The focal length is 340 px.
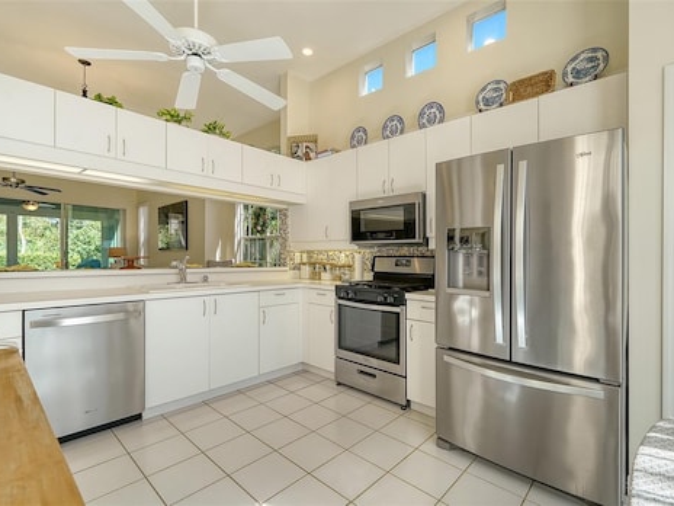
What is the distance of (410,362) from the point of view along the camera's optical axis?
8.81 feet

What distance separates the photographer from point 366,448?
87.4 inches

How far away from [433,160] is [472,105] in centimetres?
73

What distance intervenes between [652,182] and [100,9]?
4380 mm

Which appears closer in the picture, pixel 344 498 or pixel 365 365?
pixel 344 498

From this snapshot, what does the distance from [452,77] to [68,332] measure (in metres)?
3.73

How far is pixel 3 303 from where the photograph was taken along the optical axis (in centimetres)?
211

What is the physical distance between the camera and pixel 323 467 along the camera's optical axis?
203cm

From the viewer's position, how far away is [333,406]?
9.32ft

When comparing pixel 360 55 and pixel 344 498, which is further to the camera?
pixel 360 55

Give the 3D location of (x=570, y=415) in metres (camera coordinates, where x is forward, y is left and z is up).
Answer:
(1.68, -1.18, -0.82)

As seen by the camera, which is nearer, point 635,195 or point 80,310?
point 635,195

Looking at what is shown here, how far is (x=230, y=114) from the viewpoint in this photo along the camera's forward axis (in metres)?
5.30

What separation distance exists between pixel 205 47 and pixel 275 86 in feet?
9.17

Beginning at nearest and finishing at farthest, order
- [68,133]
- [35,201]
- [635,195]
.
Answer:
[635,195] → [68,133] → [35,201]

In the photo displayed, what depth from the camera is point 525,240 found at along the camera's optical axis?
1847mm

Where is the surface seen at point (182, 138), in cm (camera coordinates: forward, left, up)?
(311, 136, 101)

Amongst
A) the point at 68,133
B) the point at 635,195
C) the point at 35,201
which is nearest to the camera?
the point at 635,195

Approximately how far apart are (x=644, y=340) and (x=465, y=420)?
1040 mm

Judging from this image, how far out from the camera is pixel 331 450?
7.25 ft

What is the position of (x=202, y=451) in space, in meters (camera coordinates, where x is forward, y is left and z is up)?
(2.23, 0.84, -1.26)

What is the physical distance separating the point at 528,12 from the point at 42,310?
418 centimetres

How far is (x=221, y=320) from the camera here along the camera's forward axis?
3.05 meters
